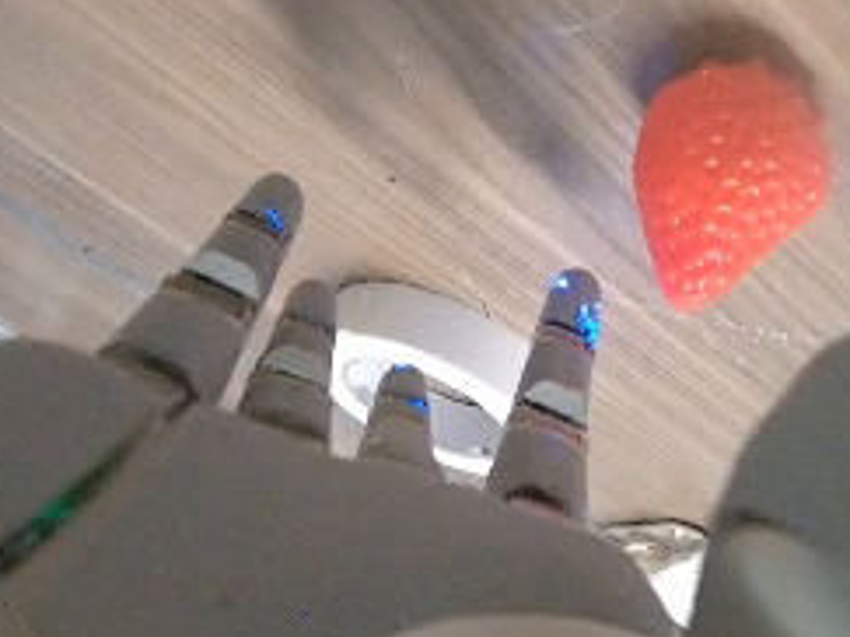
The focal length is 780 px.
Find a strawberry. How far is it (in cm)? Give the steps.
Position in the image: (722, 176)
Opposite edges: (645, 232), (806, 93)
Span in the image = sqrt((806 - 645)**2 + (232 - 93)**2) = 213 px
True span ~ 4.0 cm
Depth = focal length * true span / span in the image = 780 * 4.0 / 213 = 14.6 cm
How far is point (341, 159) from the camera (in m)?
0.254
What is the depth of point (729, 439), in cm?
30.7
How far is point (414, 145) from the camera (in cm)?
23.4
